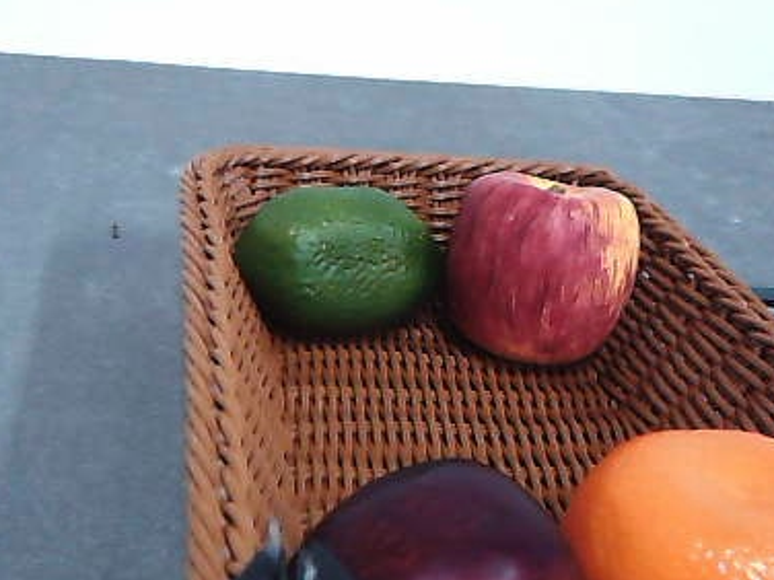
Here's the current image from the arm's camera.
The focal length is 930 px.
Determine the physical width of the red-yellow apple at pixel (542, 249). In m, please. Use a full sentence.
From the image, the width of the red-yellow apple at pixel (542, 249) is estimated at 0.066 m.

How far off is the red-yellow apple at pixel (542, 249) from whoever took this picture? In m, please. Use a full sentence.
From the lens, the red-yellow apple at pixel (542, 249) is about 0.332 m away.

